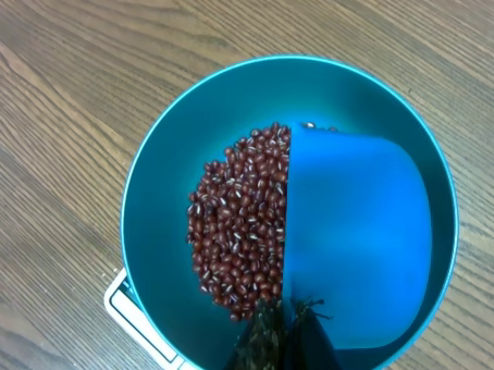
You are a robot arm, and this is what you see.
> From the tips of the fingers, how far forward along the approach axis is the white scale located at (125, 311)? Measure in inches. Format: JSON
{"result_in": 5.2}
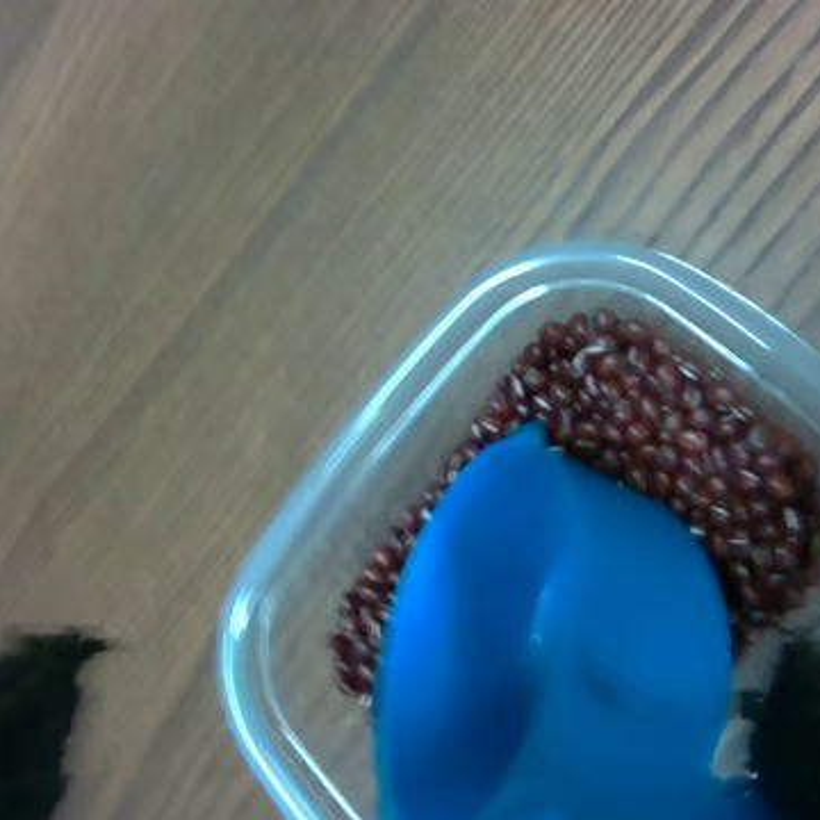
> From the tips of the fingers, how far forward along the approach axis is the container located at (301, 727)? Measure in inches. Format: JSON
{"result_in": 2.7}
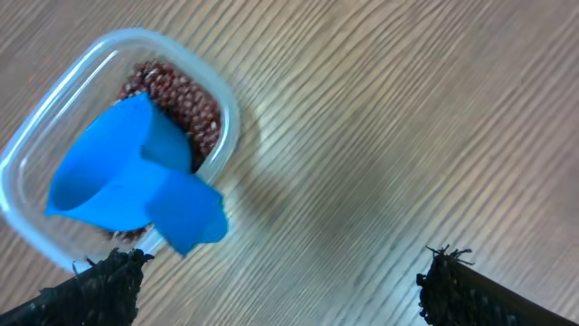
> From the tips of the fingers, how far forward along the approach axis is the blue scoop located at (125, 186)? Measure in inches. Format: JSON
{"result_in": 2.4}
